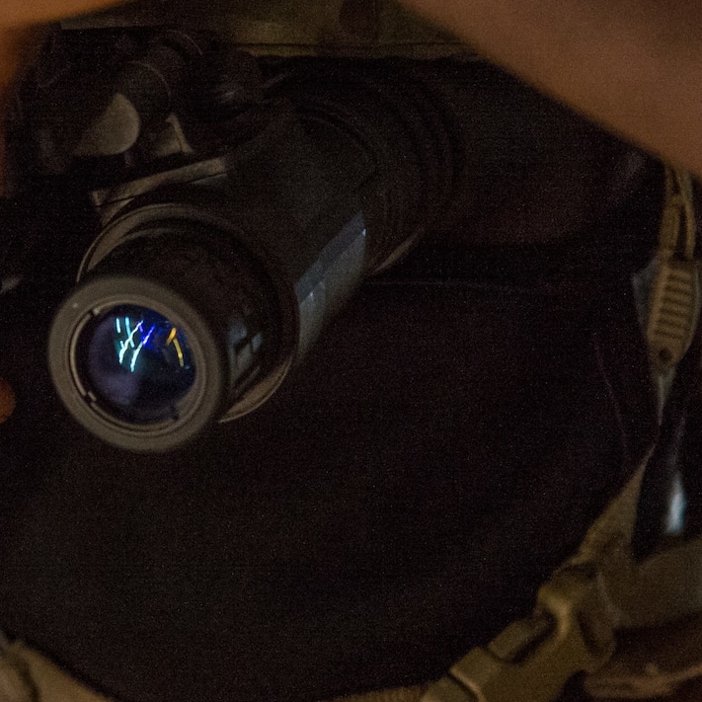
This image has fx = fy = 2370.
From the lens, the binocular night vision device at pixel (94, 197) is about 41 cm away.
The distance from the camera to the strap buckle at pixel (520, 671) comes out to 48 cm.
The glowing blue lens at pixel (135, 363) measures 2 cm across.
